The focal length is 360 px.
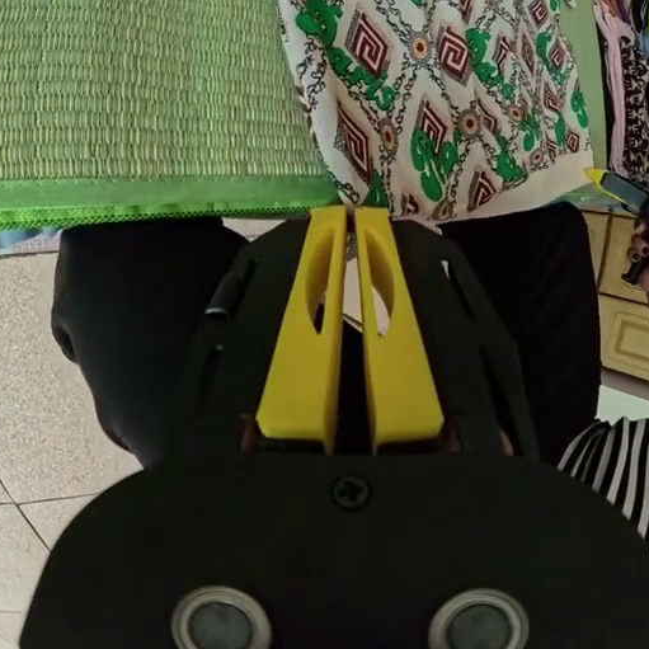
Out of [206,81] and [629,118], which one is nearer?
[206,81]

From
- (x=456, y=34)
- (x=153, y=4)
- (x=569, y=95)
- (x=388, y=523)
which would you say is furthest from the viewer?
(x=569, y=95)

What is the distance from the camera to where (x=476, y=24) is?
0.266 m

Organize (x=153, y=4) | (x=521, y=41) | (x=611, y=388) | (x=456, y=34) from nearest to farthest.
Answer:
(x=153, y=4) → (x=456, y=34) → (x=521, y=41) → (x=611, y=388)

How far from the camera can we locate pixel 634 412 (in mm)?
1455

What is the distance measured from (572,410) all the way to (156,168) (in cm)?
62.3

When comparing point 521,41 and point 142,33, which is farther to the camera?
point 521,41

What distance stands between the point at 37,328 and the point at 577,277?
116.0 cm

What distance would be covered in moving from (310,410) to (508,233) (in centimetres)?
49.6

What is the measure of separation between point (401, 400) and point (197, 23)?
0.699 ft

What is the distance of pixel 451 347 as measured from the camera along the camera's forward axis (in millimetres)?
78

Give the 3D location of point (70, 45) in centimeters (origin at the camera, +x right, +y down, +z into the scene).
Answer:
(-13.5, -12.7, 11.6)

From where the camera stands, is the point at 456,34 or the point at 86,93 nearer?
the point at 86,93

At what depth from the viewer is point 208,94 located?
166 millimetres

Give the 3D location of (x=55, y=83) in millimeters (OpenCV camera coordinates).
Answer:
(-140, -107, 121)

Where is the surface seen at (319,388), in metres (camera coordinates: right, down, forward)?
(-0.001, 0.013, 0.075)

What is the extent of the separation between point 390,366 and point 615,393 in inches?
85.76

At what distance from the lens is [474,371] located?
7.4 centimetres

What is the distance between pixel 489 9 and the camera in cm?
26.8

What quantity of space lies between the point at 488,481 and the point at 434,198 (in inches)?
10.29

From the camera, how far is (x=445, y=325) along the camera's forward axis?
82 mm

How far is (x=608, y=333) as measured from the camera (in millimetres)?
1618

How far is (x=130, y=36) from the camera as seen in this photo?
5.10 inches
